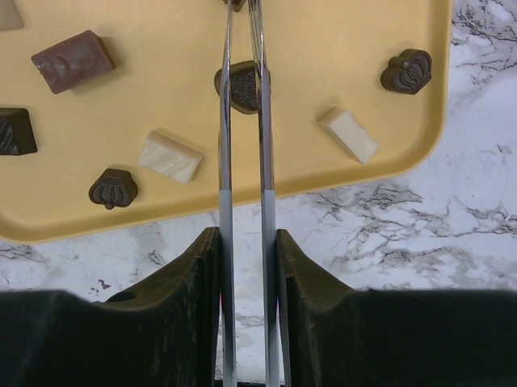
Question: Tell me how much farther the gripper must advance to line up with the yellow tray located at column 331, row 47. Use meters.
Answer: That'd be 0.108 m.

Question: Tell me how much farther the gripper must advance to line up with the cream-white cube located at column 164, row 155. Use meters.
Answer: That'd be 0.060 m.

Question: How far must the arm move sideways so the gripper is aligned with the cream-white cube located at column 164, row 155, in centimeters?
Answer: 5.2 cm to the left to line up with the cream-white cube located at column 164, row 155.

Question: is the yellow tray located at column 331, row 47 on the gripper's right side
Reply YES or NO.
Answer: YES

